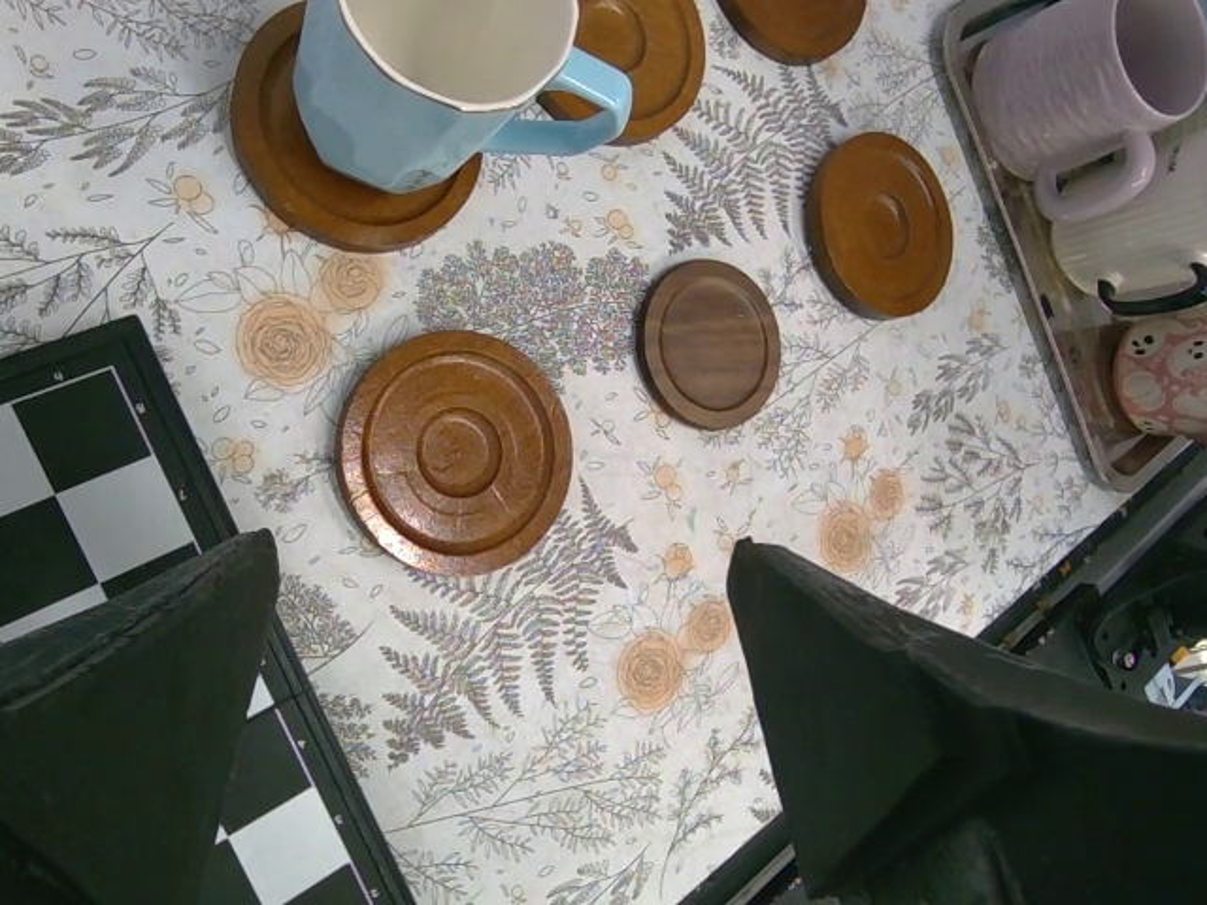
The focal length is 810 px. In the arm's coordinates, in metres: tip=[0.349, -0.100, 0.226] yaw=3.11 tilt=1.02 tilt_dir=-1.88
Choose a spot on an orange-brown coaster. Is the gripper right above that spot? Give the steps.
Orange-brown coaster: pixel (455, 442)
Spot straight below the gripper: (311, 545)
Error right in the image ~ 0.063 m
Error up in the image ~ 0.046 m
Image right, in the arm's axes = (cos(yaw), sin(yaw)) = (cos(3.11), sin(3.11)) = (-1.000, 0.032)
Image up, in the arm's axes = (-sin(yaw), cos(yaw)) = (-0.032, -1.000)
Move = error right * image right + error up * image up = 0.063 * (-1.000, 0.032) + 0.046 * (-0.032, -1.000) = (-0.064, -0.044) m
New position = tip + move = (0.349, -0.100) + (-0.064, -0.044) = (0.285, -0.144) m
Distance to move = sqrt((-0.064)**2 + (-0.044)**2) = 0.078 m
Lined up (within 0.02 m)? 0.078 >= 0.02, so no
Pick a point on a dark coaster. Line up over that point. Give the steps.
Dark coaster: pixel (710, 330)
Spot straight below the gripper: (311, 545)
Error right in the image ~ 0.201 m
Error up in the image ~ 0.110 m
Image right, in the arm's axes = (cos(yaw), sin(yaw)) = (cos(3.11), sin(3.11)) = (-1.000, 0.032)
Image up, in the arm's axes = (-sin(yaw), cos(yaw)) = (-0.032, -1.000)
Move = error right * image right + error up * image up = 0.201 * (-1.000, 0.032) + 0.110 * (-0.032, -1.000) = (-0.205, -0.104) m
New position = tip + move = (0.349, -0.100) + (-0.205, -0.104) = (0.144, -0.204) m
Distance to move = sqrt((-0.205)**2 + (-0.104)**2) = 0.230 m
Lined up before moving (within 0.02 m)? 0.230 >= 0.02, so no
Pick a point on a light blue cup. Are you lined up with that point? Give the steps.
Light blue cup: pixel (376, 66)
Spot straight below the gripper: (311, 545)
Error right in the image ~ -0.005 m, ignoring height (the point only appears right of the landing spot because of the viewpoint)
Error up in the image ~ 0.143 m
Image right, in the arm's axes = (cos(yaw), sin(yaw)) = (cos(3.11), sin(3.11)) = (-1.000, 0.032)
Image up, in the arm's axes = (-sin(yaw), cos(yaw)) = (-0.032, -1.000)
Move = error right * image right + error up * image up = -0.005 * (-1.000, 0.032) + 0.143 * (-0.032, -1.000) = (0.000, -0.143) m
New position = tip + move = (0.349, -0.100) + (0.000, -0.143) = (0.349, -0.243) m
Distance to move = sqrt(0.000**2 + (-0.143)**2) = 0.143 m
Lined up (within 0.02 m)? 0.143 >= 0.02, so no
